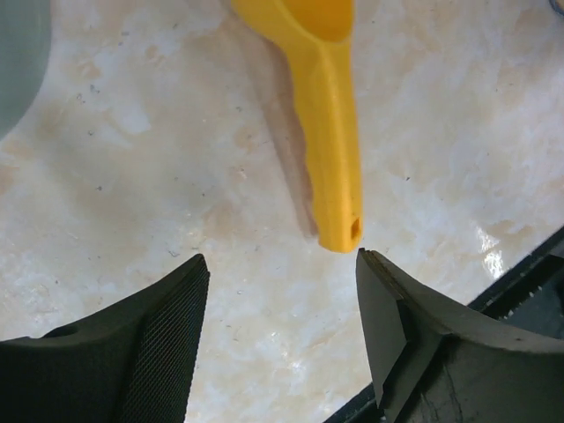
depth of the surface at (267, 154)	20.8 cm
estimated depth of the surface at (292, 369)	25.5 cm
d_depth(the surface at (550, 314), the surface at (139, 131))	15.4 cm
